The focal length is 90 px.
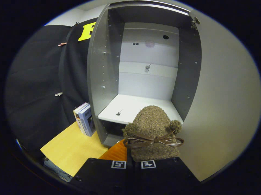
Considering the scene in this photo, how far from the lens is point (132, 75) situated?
0.525 metres

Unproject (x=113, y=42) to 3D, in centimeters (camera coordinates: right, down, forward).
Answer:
(-8.5, -30.7, 34.3)

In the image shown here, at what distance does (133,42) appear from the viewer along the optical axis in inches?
17.23

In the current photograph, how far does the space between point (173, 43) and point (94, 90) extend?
52.4 centimetres

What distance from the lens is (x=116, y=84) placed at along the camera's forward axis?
1.688ft

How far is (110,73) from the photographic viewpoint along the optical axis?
0.403 metres

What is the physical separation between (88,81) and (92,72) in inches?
1.38

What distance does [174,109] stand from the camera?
40.1cm

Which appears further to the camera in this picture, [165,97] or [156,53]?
[165,97]

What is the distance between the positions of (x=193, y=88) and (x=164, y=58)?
0.292 metres

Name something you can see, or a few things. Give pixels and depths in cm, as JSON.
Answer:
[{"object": "grey shoe cabinet", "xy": [102, 67], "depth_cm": 32.1}, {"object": "dark ribbon bow", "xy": [156, 140], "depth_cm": 10.1}, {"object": "white shelf", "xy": [135, 107], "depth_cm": 40.7}]

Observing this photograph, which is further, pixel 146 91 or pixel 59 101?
pixel 59 101

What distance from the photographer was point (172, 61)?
0.443 m

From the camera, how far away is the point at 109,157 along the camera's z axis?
77 mm

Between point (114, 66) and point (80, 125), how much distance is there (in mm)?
478

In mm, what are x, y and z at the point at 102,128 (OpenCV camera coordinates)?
(-131, 164, 381)

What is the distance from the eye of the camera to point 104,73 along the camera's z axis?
34.1 centimetres

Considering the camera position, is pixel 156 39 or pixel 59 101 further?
pixel 59 101
